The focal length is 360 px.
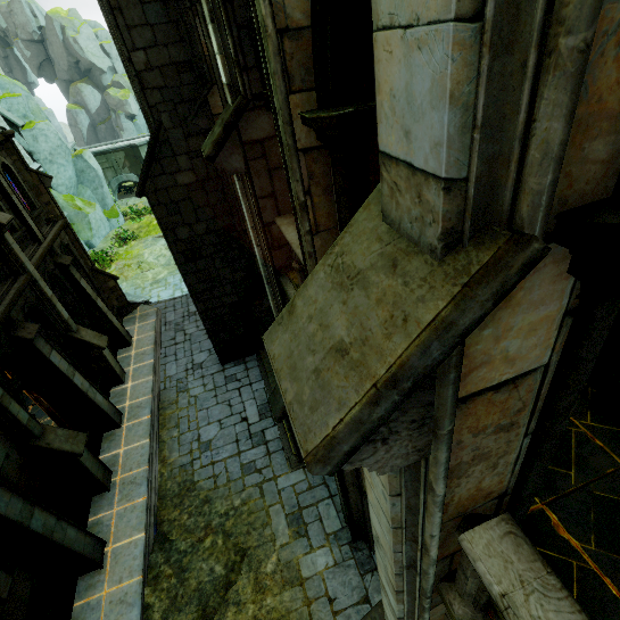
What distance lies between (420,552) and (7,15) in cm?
8272

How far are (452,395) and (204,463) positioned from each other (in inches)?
491

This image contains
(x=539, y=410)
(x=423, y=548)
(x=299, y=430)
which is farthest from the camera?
(x=423, y=548)

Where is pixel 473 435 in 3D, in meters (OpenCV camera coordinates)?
(0.86, 0.65, 1.83)

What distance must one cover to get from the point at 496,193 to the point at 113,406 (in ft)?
51.0

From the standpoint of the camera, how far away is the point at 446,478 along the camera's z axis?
1.84 meters

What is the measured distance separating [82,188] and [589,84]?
33342 mm

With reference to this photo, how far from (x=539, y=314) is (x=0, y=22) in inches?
3370

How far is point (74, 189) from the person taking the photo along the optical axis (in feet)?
90.2

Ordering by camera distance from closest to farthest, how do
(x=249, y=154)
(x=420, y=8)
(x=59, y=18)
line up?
(x=420, y=8) → (x=249, y=154) → (x=59, y=18)

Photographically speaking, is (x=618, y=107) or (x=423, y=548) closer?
(x=618, y=107)

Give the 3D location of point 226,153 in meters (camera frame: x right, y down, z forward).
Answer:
(-1.36, -2.61, 6.26)

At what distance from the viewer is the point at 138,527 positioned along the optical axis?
10.5 meters

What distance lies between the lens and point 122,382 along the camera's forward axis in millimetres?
15627

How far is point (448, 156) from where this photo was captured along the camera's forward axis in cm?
110

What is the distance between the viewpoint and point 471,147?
1.07 metres

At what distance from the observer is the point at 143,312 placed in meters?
20.1

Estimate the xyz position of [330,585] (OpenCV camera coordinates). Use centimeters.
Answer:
(53, 682, 874)

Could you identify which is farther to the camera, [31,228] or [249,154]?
[31,228]

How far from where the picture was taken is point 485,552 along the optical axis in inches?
81.0

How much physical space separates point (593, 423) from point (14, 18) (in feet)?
269

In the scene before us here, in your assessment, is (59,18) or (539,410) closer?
(539,410)

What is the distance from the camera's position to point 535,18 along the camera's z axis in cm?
86
